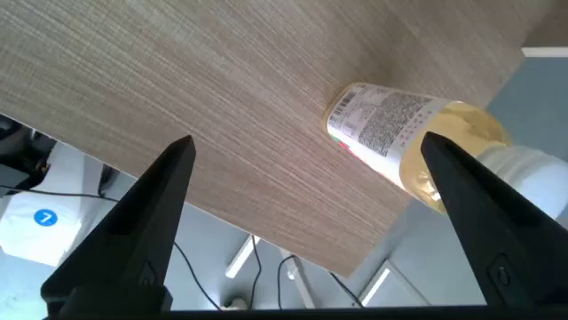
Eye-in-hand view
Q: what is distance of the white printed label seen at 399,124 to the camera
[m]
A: 0.184 metres.
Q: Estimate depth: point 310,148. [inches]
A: 11.2 inches.
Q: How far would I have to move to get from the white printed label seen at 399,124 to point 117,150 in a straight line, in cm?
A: 21.8 centimetres.
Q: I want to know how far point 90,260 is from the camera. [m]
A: 0.065 metres.
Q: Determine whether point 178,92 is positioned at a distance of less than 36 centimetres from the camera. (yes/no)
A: Yes.
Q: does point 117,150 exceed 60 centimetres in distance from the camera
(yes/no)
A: No.
